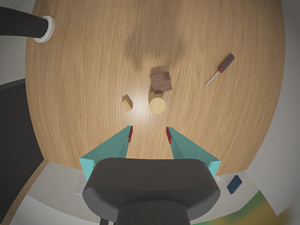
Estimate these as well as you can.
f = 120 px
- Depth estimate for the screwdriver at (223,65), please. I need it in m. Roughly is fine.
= 0.29
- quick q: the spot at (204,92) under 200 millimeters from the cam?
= nope
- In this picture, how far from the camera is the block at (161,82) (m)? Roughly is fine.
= 0.28
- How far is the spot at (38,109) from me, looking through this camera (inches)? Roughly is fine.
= 13
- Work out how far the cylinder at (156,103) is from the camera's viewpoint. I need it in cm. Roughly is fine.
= 26
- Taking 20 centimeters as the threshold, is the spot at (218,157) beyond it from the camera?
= yep
